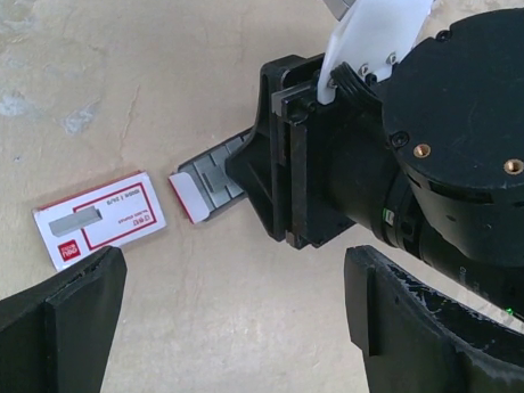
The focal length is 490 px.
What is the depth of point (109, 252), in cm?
13.4
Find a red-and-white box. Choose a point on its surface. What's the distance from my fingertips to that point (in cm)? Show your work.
Where the fingertips would meet: pixel (240, 257), depth ≈ 14.8 cm
Red-and-white box: pixel (103, 218), depth ≈ 28.7 cm
Forward = object depth - fingertip depth = 28.7 - 14.8 = 13.9 cm
Right of the fingertips ≈ -8.8 cm
Down from the fingertips ≈ 0.1 cm
Distance = √(forward² + right² + down²) = √(13.9² + (-8.8)² + 0.1²) = 16.5 cm
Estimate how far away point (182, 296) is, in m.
0.324
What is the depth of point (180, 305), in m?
0.323
